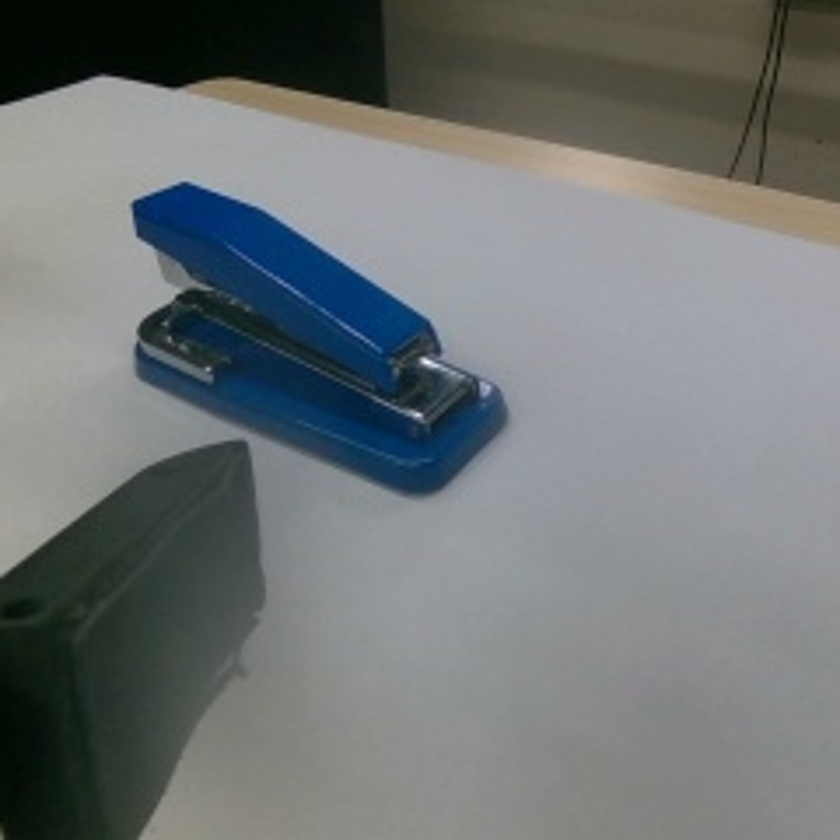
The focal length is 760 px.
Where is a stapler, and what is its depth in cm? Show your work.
Position in the image: (285, 341)
Edge pixels: (266, 428), (342, 263)
Size in the image = sqrt((342 - 266)^2 + (428 - 263)^2) = 182 px
Physical size ≈ 5.6 cm
Distance = focal length * physical size / size in the image = 760 * 5.6 / 182 = 23.4 cm
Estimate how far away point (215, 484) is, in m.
0.08
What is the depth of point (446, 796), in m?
0.15
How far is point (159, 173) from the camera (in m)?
0.41
